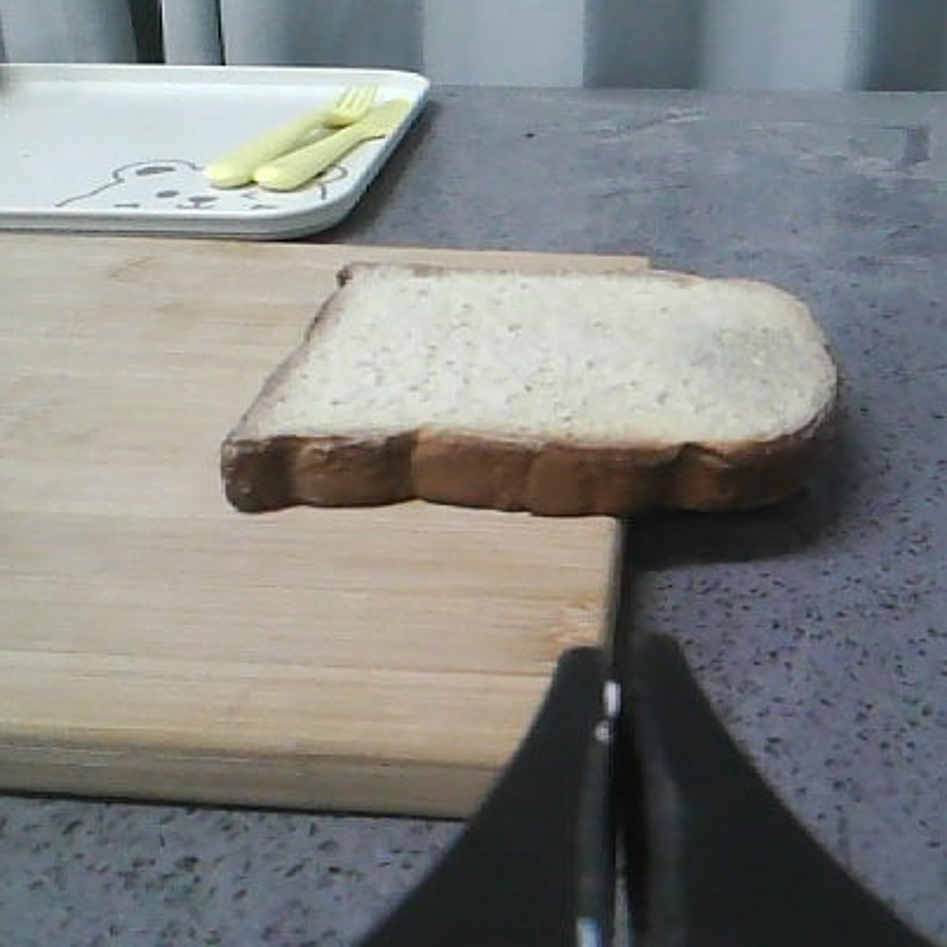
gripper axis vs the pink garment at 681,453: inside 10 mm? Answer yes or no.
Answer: not in this picture
Find the bread. Give the pixel, then the depth in millimeters.
Answer: 548,391, 270 mm
